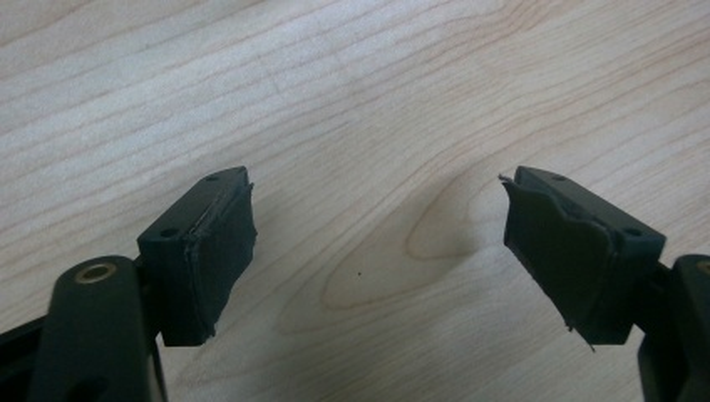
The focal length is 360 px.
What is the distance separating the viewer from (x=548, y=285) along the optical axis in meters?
0.083

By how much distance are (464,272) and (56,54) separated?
0.457ft

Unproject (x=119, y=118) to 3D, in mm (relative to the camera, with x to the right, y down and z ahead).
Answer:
(-70, -25, 107)

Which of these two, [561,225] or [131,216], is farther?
[131,216]

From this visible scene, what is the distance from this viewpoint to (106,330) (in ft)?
0.178

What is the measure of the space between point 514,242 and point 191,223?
86mm

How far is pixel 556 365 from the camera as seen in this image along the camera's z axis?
0.112 metres

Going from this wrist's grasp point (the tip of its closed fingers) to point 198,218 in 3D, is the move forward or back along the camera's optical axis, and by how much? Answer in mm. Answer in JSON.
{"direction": "back", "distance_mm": 36}

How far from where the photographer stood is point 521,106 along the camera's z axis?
119 mm

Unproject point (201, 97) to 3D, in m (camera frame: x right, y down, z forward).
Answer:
(-0.047, -0.031, 0.110)

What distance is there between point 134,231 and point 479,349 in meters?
0.108

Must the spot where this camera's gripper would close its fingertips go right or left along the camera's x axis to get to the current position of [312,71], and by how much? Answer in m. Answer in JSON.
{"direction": "left", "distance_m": 0.018}

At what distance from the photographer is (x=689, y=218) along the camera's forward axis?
12.1 cm

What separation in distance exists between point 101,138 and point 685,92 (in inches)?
7.51

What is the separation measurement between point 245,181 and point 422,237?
55mm

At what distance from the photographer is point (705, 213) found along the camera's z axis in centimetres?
12.1

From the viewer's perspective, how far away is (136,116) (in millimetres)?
108

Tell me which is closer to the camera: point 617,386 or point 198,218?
point 198,218

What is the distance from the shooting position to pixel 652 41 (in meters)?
0.125

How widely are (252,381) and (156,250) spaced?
0.190ft

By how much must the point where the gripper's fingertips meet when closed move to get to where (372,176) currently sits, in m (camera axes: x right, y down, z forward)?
(0.001, -0.003, 0.005)

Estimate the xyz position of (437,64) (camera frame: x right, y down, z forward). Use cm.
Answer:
(2.7, -4.4, 11.7)

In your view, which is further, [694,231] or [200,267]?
[694,231]

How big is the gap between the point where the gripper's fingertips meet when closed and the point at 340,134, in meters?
0.019

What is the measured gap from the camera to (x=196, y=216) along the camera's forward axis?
0.072 meters
